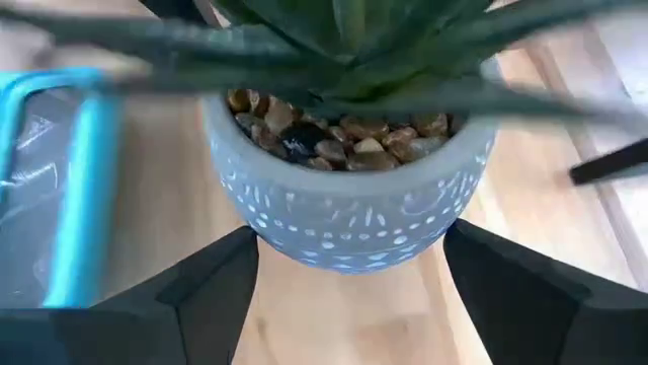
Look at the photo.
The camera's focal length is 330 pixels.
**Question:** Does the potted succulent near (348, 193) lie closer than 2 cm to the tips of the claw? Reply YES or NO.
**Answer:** NO

